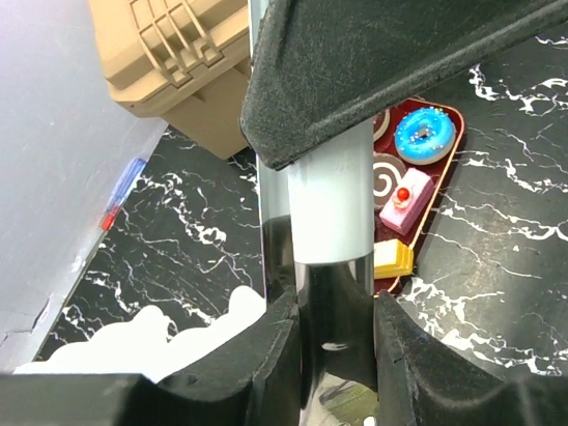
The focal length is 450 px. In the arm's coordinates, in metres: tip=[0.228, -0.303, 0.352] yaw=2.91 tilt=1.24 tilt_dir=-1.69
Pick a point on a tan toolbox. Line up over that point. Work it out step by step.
Tan toolbox: pixel (169, 29)
Going straight down, the gripper lands at: (339, 293)
Error right in the image ~ -0.216 m
Error up in the image ~ 0.300 m
Image right, in the arm's axes = (cos(yaw), sin(yaw)) = (cos(2.91), sin(2.91)) = (-0.973, 0.230)
Image up, in the arm's axes = (-sin(yaw), cos(yaw)) = (-0.230, -0.973)
Move = error right * image right + error up * image up = -0.216 * (-0.973, 0.230) + 0.300 * (-0.230, -0.973) = (0.141, -0.342) m
Target = tip + move = (0.228, -0.303) + (0.141, -0.342) = (0.369, -0.645) m
Distance to move = sqrt(0.141**2 + (-0.342)**2) = 0.370 m
Lined up before moving (within 0.02 m)? 0.370 >= 0.02, so no
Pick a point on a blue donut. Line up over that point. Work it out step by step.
Blue donut: pixel (426, 128)
Going straight down, the gripper lands at: (339, 293)
Error right in the image ~ 0.000 m
Error up in the image ~ 0.258 m
Image right, in the arm's axes = (cos(yaw), sin(yaw)) = (cos(2.91), sin(2.91)) = (-0.973, 0.230)
Image up, in the arm's axes = (-sin(yaw), cos(yaw)) = (-0.230, -0.973)
Move = error right * image right + error up * image up = 0.000 * (-0.973, 0.230) + 0.258 * (-0.230, -0.973) = (-0.059, -0.251) m
Target = tip + move = (0.228, -0.303) + (-0.059, -0.251) = (0.169, -0.554) m
Distance to move = sqrt((-0.059)**2 + (-0.251)**2) = 0.258 m
Lined up before moving (within 0.02 m)? 0.258 >= 0.02, so no
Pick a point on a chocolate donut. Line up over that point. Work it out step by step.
Chocolate donut: pixel (389, 168)
Going straight down, the gripper lands at: (339, 293)
Error right in the image ~ -0.042 m (as if seen from straight overhead; perspective puts the point's pixel right of the landing spot)
Error up in the image ~ 0.209 m
Image right, in the arm's axes = (cos(yaw), sin(yaw)) = (cos(2.91), sin(2.91)) = (-0.973, 0.230)
Image up, in the arm's axes = (-sin(yaw), cos(yaw)) = (-0.230, -0.973)
Move = error right * image right + error up * image up = -0.042 * (-0.973, 0.230) + 0.209 * (-0.230, -0.973) = (-0.007, -0.213) m
Target = tip + move = (0.228, -0.303) + (-0.007, -0.213) = (0.221, -0.516) m
Distance to move = sqrt((-0.007)**2 + (-0.213)**2) = 0.213 m
Lined up before moving (within 0.02 m)? 0.213 >= 0.02, so no
